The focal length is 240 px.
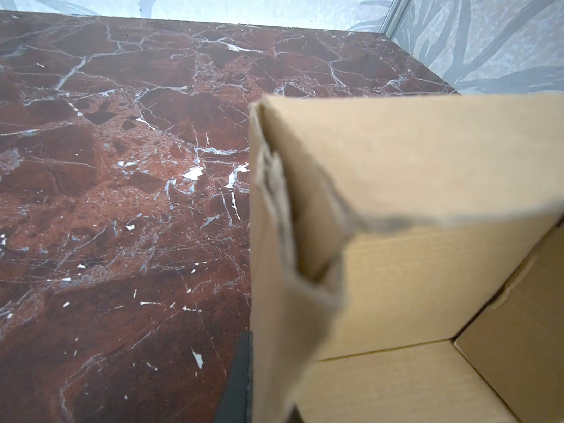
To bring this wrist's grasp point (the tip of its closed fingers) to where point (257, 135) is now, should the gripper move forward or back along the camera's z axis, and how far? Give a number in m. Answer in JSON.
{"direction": "back", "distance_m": 0.040}

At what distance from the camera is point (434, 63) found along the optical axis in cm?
61.1

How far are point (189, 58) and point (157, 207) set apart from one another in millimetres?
274

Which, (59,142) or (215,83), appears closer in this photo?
(59,142)

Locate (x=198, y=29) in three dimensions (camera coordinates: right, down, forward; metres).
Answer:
(-0.156, -0.316, 0.427)

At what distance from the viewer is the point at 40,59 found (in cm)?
27.9

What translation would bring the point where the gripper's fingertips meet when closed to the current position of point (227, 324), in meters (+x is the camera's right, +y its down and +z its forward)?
(-0.030, 0.026, 0.076)

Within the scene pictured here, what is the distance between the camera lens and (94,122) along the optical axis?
0.797 ft

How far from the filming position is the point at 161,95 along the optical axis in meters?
0.295

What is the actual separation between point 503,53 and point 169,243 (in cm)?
68.6

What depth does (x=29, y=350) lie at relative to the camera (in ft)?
0.431

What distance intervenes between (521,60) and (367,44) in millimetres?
281

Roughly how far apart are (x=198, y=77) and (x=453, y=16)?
58.6 centimetres

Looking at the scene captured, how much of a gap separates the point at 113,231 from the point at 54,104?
18.2cm

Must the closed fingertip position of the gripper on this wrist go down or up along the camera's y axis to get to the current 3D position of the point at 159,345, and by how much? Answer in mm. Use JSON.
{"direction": "down", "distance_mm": 33}

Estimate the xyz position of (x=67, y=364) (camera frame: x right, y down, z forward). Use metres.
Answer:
(-0.131, 0.087, 0.133)

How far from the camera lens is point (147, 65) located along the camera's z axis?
32.5cm

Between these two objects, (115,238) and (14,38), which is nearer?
(115,238)

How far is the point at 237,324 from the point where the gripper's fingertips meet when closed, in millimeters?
85

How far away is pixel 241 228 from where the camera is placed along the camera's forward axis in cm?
21.6

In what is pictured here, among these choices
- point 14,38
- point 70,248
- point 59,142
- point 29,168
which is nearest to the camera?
point 70,248

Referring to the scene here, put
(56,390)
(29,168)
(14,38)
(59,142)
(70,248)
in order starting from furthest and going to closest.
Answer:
1. (14,38)
2. (59,142)
3. (29,168)
4. (70,248)
5. (56,390)

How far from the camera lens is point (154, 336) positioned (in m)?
0.153

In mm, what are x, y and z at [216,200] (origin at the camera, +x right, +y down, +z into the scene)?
(-65, -11, 227)

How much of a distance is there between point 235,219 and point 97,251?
0.113m

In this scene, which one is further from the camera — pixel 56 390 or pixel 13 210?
pixel 13 210

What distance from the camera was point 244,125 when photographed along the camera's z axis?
0.990 feet
